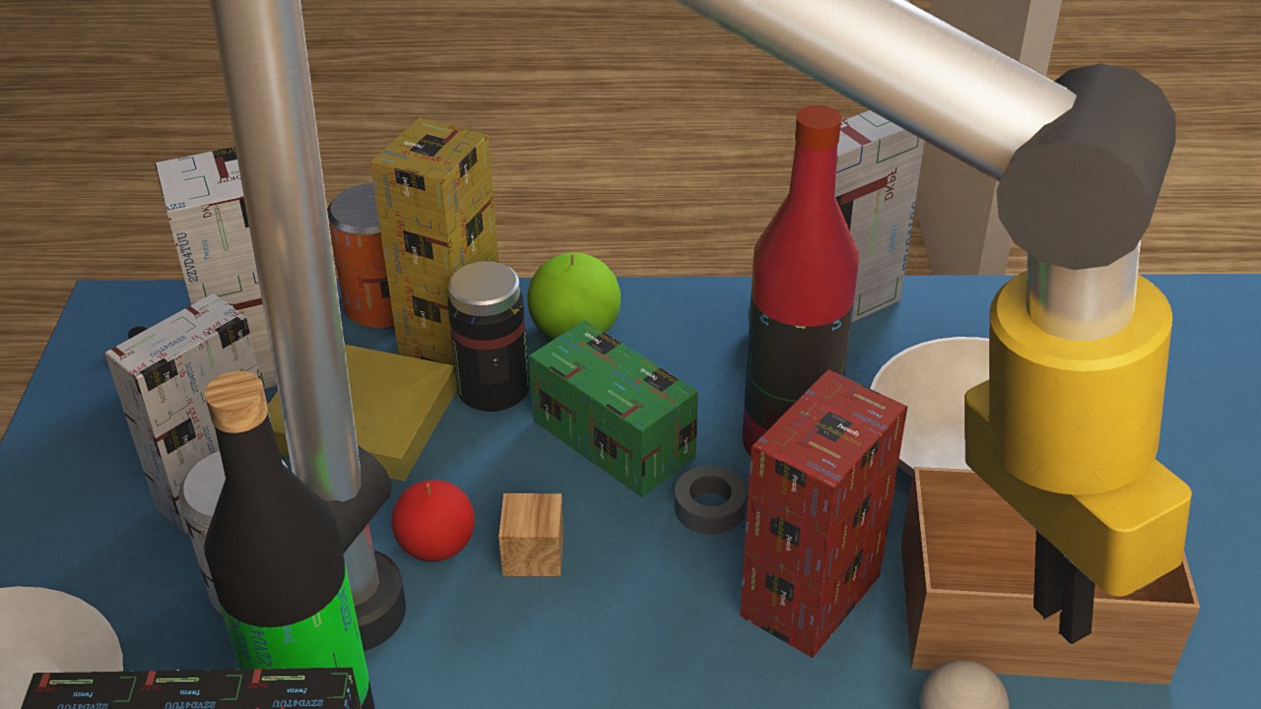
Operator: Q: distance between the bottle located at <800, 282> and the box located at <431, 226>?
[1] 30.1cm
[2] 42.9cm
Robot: [1] 30.1cm
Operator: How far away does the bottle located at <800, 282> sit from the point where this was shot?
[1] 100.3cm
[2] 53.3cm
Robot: [1] 100.3cm
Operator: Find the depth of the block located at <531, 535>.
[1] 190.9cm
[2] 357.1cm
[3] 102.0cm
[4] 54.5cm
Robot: [3] 102.0cm
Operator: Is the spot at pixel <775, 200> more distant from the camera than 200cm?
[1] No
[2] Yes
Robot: [2] Yes
